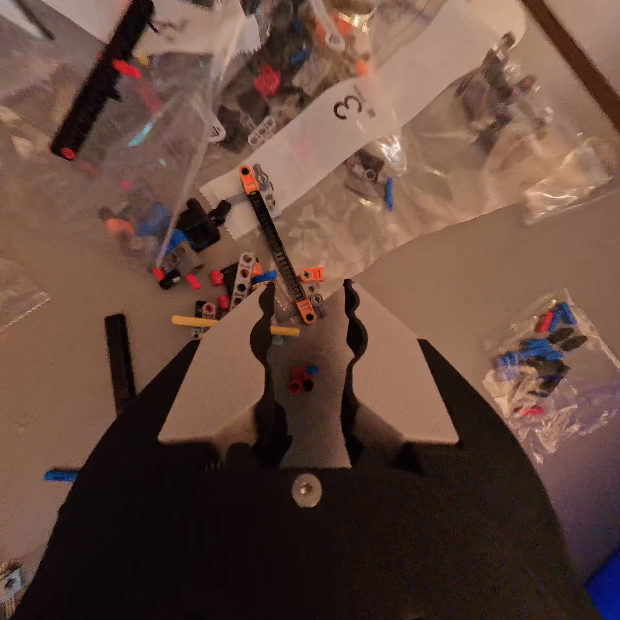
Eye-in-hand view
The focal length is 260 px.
- the yellow axle near (x=194, y=321) depth from viewpoint: 147 mm
- distance to the spot at pixel (x=558, y=350) minus distance to the spot at pixel (x=410, y=365): 93 mm
- range to the spot at pixel (x=29, y=441): 149 mm
- the spot at pixel (x=317, y=167) distance from lens: 168 mm
- the spot at pixel (x=597, y=183) z distance from camera: 162 mm
